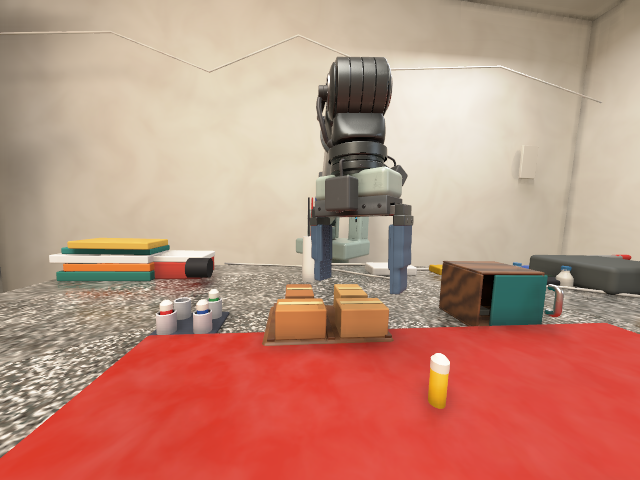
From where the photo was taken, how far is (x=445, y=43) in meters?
1.714

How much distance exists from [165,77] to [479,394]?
2131 mm

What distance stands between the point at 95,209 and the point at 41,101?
2.338 ft

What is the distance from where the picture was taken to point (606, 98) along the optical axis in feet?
5.705

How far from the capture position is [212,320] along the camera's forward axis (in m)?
0.455

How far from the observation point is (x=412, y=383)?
289 mm

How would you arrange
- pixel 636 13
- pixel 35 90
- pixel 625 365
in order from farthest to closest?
pixel 636 13 → pixel 35 90 → pixel 625 365

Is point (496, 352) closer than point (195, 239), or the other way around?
point (496, 352)

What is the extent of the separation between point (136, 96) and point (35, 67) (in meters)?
0.579

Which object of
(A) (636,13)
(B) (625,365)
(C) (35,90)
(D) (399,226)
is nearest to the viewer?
(D) (399,226)

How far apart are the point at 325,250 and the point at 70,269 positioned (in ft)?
2.771

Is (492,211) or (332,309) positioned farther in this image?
(492,211)

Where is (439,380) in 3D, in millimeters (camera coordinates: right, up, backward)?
(128, -151, -249)

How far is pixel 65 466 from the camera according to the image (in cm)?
18.3

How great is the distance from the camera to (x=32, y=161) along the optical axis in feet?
4.857

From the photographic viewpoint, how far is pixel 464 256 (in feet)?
6.255

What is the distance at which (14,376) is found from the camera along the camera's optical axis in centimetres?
29.9

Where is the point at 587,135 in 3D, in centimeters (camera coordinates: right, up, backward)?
(212.5, 83.0, -184.7)

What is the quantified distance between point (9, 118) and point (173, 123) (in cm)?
95.5

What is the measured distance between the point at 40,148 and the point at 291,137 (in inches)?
62.64

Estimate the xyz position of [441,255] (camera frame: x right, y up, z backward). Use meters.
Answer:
(0.983, -0.125, -1.881)

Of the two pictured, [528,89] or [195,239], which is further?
[528,89]

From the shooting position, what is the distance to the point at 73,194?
152.7 cm
